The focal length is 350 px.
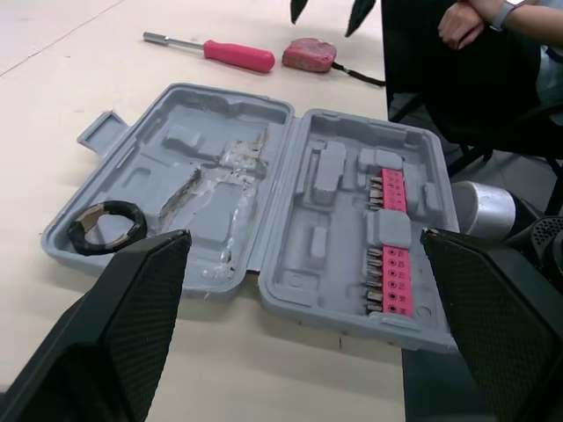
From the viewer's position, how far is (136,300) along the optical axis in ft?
0.217

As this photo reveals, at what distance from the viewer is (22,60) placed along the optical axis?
37.3cm

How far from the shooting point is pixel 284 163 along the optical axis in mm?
266

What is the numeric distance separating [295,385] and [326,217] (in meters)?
0.109

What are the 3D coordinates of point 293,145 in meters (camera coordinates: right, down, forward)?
(0.013, -0.054, 0.280)

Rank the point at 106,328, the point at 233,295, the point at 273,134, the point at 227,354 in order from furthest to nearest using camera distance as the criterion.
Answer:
the point at 273,134 → the point at 233,295 → the point at 227,354 → the point at 106,328

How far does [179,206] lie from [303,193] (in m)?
0.086

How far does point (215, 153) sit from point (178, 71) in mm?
172

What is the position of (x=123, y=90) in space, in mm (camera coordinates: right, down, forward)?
(-155, -124, 347)

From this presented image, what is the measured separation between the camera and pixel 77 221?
21.1cm

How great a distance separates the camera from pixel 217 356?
18.0cm

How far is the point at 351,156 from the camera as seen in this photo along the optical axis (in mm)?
284

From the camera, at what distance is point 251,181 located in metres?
0.260

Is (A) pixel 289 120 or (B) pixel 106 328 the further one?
(A) pixel 289 120

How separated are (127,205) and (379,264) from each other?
16.4 centimetres

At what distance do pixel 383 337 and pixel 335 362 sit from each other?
2.9 cm

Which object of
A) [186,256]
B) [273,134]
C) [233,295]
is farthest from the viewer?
[273,134]

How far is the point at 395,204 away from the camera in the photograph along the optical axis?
24.1 centimetres

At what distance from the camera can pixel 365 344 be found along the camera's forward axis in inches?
7.45

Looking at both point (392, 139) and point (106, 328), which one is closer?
point (106, 328)

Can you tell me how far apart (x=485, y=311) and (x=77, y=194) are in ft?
0.744

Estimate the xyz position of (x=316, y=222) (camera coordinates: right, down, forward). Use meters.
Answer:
(0.026, 0.007, 0.233)

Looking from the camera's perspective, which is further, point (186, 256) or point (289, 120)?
point (289, 120)
